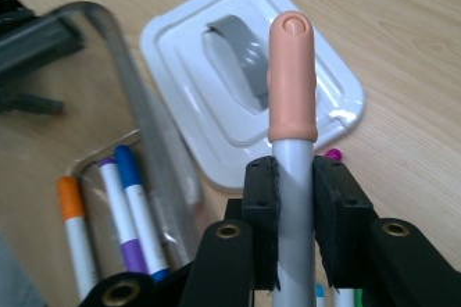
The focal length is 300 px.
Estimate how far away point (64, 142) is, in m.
0.327
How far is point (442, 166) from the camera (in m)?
0.255
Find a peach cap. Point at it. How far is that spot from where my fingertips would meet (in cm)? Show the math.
Where the fingertips would meet: at (291, 177), depth ≈ 11.2 cm
Peach cap: at (292, 90), depth ≈ 9.5 cm
Forward = object depth - fingertip depth = 9.5 - 11.2 = -1.7 cm
Right of the fingertips ≈ -0.1 cm
Down from the fingertips ≈ -2.8 cm
Distance = √(forward² + right² + down²) = √((-1.7)² + (-0.1)² + (-2.8)²) = 3.3 cm
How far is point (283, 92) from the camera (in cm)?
9.6
